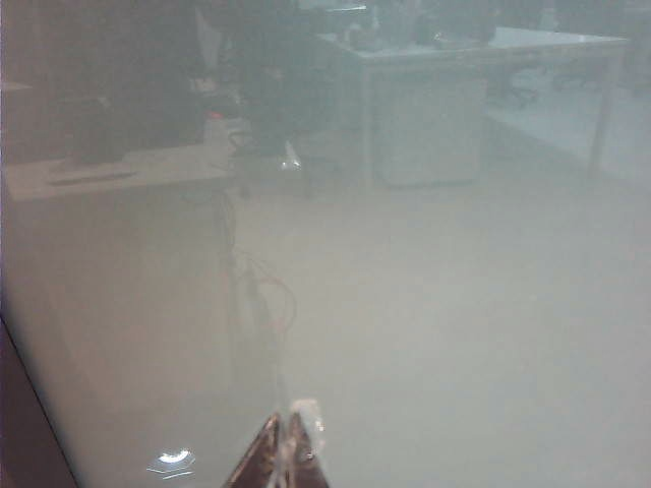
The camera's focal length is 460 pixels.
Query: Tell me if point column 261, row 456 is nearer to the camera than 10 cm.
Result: Yes
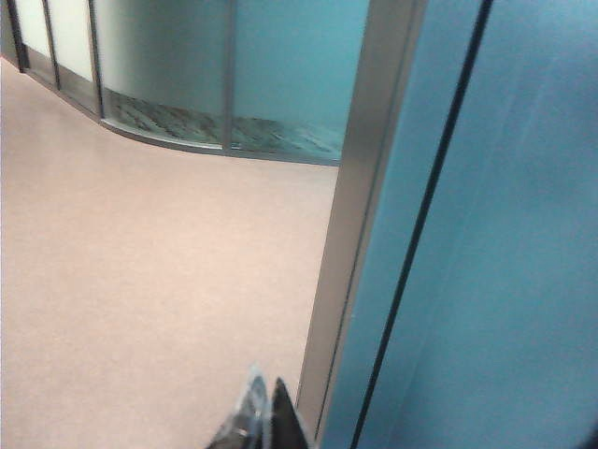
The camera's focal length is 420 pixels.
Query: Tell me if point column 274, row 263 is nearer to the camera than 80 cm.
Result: No
